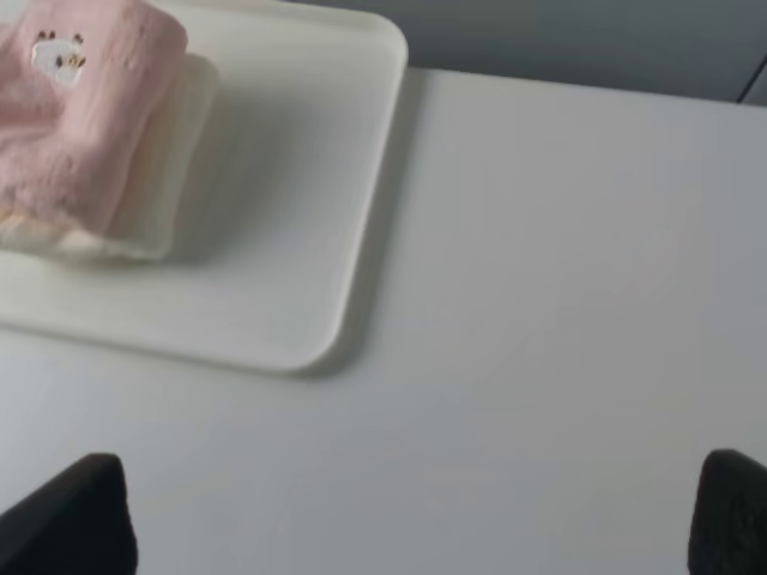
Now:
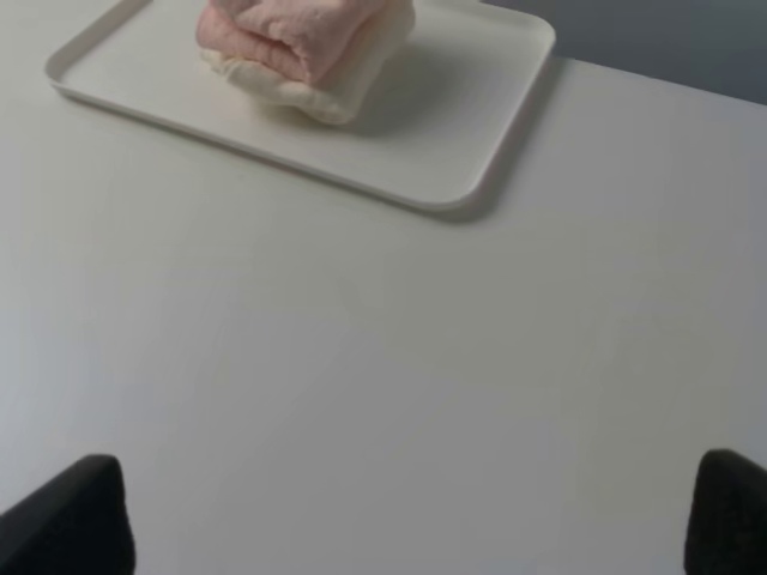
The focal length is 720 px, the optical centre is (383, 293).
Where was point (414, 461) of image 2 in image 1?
out of view
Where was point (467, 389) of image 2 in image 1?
out of view
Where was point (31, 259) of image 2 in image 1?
out of view
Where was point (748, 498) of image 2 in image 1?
on the gripper
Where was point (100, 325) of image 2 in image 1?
out of view
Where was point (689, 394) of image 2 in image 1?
out of view
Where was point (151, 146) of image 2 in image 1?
out of view
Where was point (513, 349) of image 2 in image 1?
out of view
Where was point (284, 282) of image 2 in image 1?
out of view
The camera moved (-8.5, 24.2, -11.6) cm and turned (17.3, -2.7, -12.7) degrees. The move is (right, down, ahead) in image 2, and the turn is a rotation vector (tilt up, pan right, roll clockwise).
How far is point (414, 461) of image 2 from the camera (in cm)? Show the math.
In image 1: out of view, so can't triangulate
Depth ≈ 36.5 cm
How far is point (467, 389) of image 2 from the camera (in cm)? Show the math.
In image 1: out of view, so can't triangulate
Depth ≈ 39.1 cm
